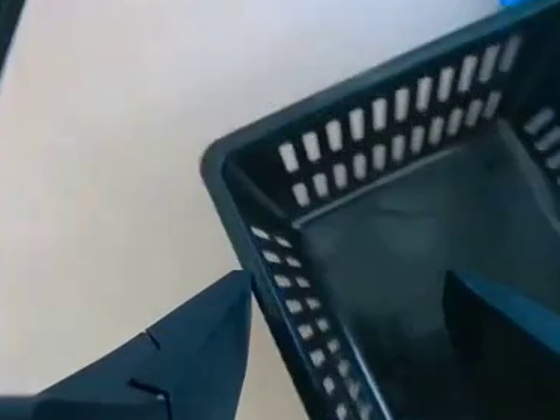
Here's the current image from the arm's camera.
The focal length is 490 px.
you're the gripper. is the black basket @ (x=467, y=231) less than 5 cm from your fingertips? no
